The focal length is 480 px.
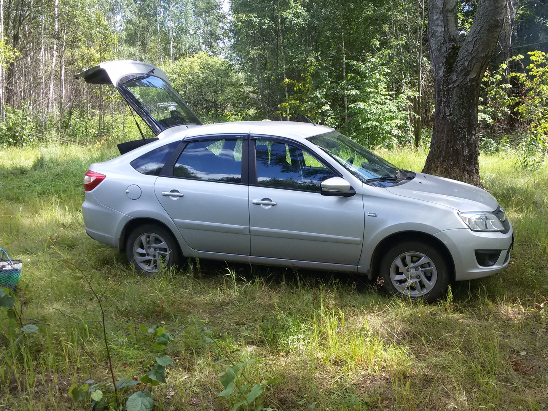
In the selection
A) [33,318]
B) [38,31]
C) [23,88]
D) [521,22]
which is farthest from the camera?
[38,31]

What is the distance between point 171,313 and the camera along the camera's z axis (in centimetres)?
441

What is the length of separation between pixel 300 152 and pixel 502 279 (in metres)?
2.52

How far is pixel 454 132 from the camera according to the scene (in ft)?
23.9

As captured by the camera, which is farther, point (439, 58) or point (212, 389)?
point (439, 58)

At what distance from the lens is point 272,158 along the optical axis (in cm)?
504

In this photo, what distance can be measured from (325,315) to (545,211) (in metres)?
4.49

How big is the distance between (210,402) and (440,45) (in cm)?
637

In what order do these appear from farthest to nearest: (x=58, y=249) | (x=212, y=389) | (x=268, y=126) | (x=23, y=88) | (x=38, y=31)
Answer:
1. (x=38, y=31)
2. (x=23, y=88)
3. (x=58, y=249)
4. (x=268, y=126)
5. (x=212, y=389)

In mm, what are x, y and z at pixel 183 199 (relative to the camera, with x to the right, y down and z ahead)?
(-946, -58, 5137)

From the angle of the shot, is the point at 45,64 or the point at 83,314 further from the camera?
the point at 45,64

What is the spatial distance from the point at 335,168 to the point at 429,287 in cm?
145

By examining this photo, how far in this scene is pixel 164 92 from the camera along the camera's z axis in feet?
24.6

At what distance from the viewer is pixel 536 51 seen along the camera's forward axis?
41.4ft

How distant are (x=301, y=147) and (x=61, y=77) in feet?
76.2

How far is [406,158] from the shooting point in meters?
11.1

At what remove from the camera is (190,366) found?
11.7 feet

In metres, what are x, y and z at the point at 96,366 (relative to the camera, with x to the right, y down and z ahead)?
(-1.28, 1.16, 3.57)

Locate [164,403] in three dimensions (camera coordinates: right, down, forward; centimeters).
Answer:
(-70, 127, 315)

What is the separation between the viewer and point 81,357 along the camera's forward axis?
3640mm

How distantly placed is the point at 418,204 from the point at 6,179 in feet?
31.0

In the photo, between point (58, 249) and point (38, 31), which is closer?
point (58, 249)

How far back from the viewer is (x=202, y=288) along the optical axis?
5.14 meters
